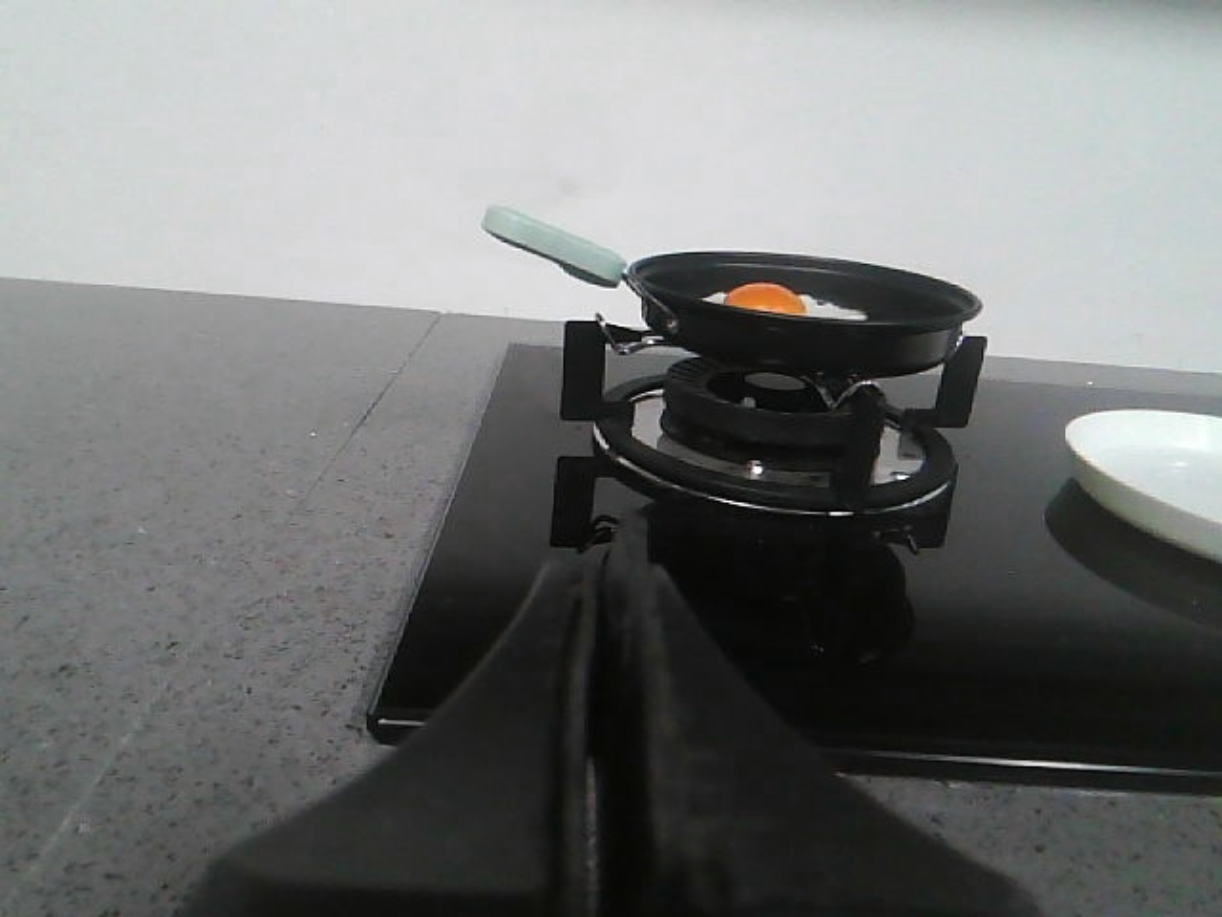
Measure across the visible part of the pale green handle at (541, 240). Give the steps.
Real span ≈ 6.4 cm
Edge pixels: (485, 216), (625, 278)
Span in the image = √((625 - 485)² + (278 - 216)²) = 153 px
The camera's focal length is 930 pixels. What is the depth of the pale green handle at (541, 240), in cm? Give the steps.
Depth = focal length × real span / span in the image = 930 × 6.4 / 153 = 38.9 cm
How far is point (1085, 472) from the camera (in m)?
0.43
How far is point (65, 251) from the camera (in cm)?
71.5
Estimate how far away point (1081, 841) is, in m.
0.23
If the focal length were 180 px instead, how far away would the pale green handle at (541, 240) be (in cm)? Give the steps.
Depth = focal length × real span / span in the image = 180 × 6.4 / 153 = 7.5 cm
